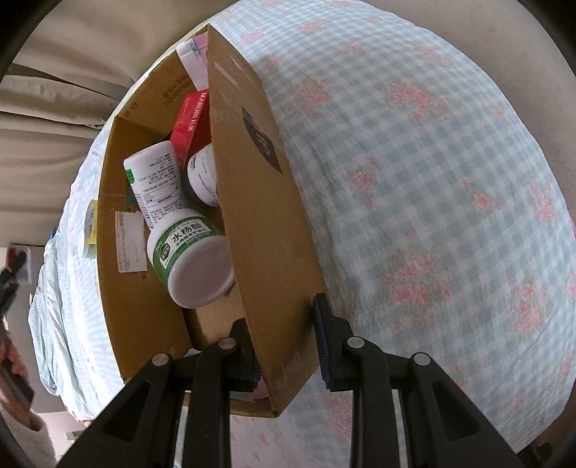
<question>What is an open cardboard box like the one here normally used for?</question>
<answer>Holding, storing or carrying things</answer>
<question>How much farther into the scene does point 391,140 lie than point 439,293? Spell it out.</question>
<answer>three centimetres</answer>
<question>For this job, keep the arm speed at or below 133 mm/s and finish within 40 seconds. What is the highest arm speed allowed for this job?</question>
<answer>133 mm/s</answer>
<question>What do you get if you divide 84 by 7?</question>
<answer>Dividing 84 by 7 gives 12.</answer>
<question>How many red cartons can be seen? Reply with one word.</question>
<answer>One</answer>
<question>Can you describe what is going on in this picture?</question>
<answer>A black gripper is at the edge of an open brown box holding bottles and packs, which rests on a pale blue checked cover with pink flowers.</answer>
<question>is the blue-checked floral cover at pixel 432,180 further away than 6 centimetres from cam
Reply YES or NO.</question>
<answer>YES</answer>
